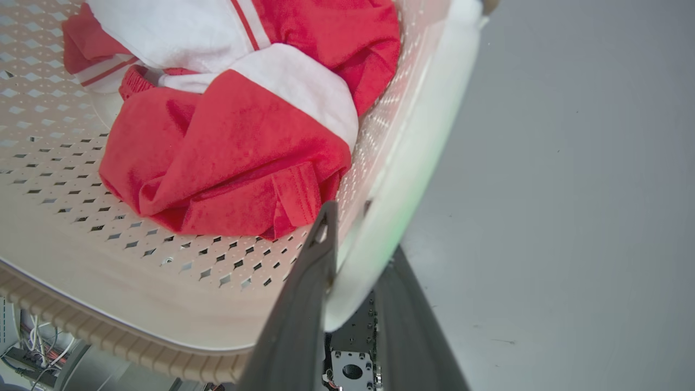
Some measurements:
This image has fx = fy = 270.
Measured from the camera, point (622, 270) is 39.4 cm away.
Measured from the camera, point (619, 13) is 33.9 cm away.
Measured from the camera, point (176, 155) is 17.2 cm away.
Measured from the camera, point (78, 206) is 17.8 cm away.
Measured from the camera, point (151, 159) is 19.1 cm away.
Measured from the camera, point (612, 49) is 35.2 cm away.
